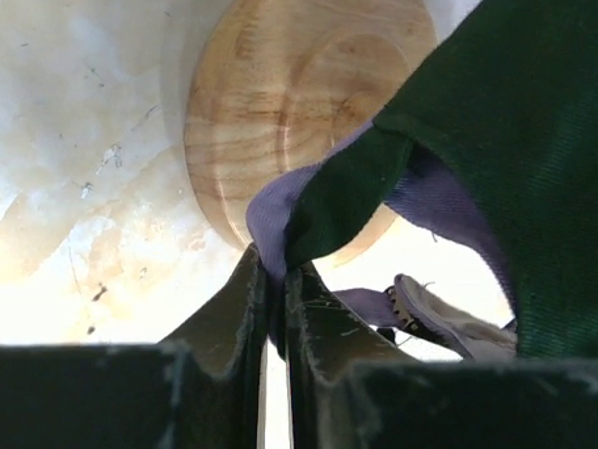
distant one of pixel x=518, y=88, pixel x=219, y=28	pixel x=219, y=28
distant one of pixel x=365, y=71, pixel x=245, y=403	pixel x=365, y=71
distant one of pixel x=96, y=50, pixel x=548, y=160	pixel x=96, y=50
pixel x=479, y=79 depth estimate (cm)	14
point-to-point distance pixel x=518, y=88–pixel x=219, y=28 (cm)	12
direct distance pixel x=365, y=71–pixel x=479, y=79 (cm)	10
